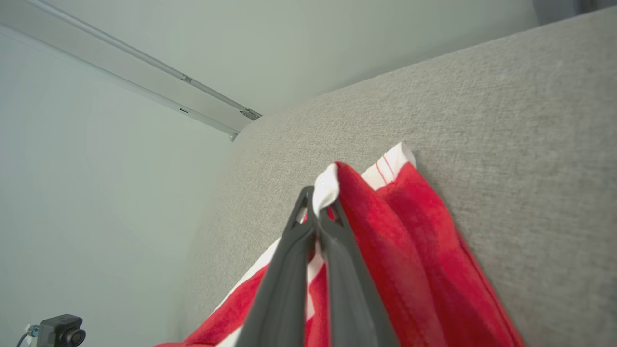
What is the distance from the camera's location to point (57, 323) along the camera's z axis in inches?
9.95
